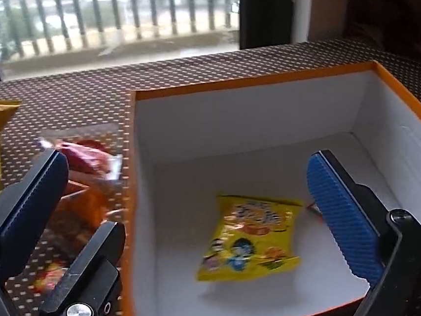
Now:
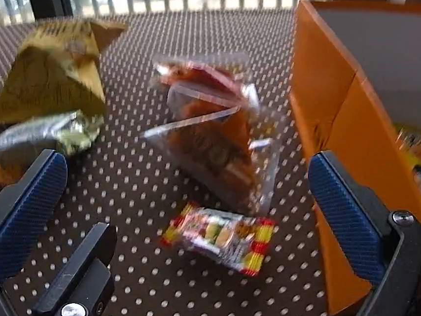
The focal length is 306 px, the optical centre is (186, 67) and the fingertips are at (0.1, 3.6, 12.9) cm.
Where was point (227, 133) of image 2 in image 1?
[78, 210]
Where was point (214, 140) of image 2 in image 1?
[69, 216]
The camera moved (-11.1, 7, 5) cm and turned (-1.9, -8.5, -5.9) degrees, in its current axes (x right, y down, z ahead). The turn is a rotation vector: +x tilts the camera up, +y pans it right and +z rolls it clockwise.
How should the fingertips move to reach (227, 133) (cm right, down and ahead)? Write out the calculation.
Same point in image 1: (78, 210)
Lens distortion: too large to triangulate
Depth: about 23.2 cm
Right of the camera: about 3.1 cm
Down from the camera: about 5.2 cm
From the fingertips = (right, down, depth) - fingertips = (3.1, 5.2, 23.2) - (0.1, 3.6, 12.9) = (3.0, 1.6, 10.3) cm
Between the fingers? no
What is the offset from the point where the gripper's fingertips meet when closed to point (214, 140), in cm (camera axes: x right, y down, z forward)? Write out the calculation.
Same point in image 1: (69, 216)
Lens distortion: too large to triangulate
Depth: about 22.8 cm
Right of the camera: about 2.1 cm
Down from the camera: about 5.6 cm
From the fingertips = (right, down, depth) - fingertips = (2.1, 5.6, 22.8) - (0.1, 3.6, 12.9) = (2.0, 2.0, 9.9) cm
Between the fingers? no
